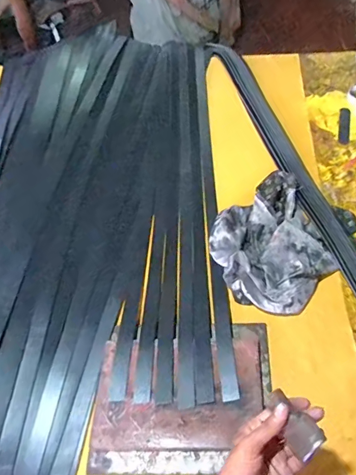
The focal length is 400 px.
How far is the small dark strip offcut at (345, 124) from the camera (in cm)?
107.0
